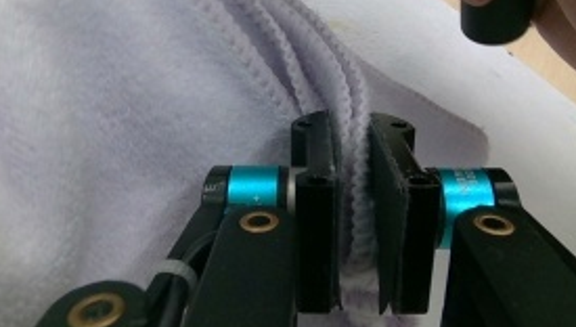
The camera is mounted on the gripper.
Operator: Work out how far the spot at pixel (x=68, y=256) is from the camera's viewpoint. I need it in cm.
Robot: Roughly 10.1 cm from the viewpoint.
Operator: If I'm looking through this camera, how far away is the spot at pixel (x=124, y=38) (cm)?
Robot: 13.0 cm.
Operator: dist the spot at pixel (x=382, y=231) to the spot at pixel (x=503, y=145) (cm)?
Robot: My estimate is 13.1 cm.
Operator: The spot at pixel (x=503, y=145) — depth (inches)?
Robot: 7.6 in, roughly.
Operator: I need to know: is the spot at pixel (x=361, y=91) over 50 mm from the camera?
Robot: Yes.
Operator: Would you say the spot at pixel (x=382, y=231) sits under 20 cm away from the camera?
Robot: Yes.
